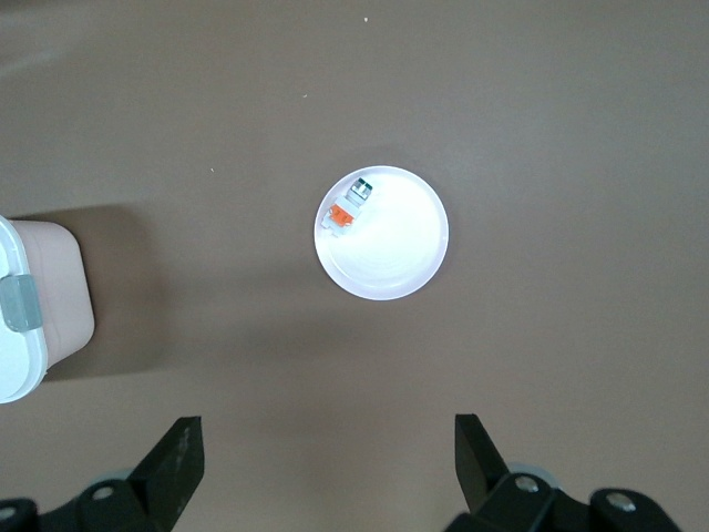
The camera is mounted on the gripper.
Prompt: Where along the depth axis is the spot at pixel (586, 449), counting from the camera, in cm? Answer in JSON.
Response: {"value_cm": 62.8}

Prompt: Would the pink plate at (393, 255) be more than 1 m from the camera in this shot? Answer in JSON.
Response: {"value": false}

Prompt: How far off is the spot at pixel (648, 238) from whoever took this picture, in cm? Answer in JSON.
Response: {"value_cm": 58.3}

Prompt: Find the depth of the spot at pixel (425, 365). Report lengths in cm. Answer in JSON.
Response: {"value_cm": 62.7}

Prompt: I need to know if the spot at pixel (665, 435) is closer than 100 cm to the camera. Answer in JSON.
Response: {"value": true}

